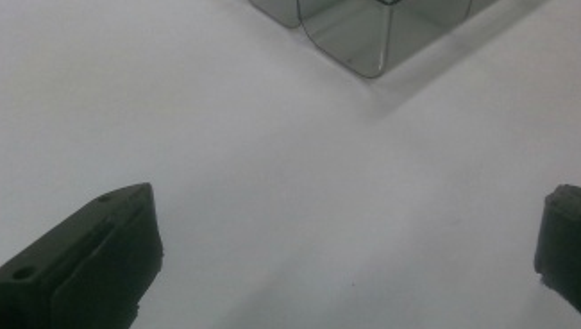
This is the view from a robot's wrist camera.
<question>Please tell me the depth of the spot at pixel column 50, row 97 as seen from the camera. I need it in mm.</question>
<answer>Roughly 206 millimetres.</answer>
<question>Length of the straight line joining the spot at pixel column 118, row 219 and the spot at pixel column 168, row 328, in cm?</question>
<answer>I get 6.9 centimetres.</answer>
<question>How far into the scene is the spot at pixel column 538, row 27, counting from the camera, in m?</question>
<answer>Around 0.203 metres.</answer>
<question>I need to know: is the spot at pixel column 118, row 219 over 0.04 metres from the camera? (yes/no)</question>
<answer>yes</answer>
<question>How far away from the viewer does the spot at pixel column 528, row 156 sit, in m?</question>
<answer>Roughly 0.155 metres from the viewpoint.</answer>
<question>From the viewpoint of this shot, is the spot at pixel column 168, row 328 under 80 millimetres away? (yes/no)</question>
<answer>no</answer>
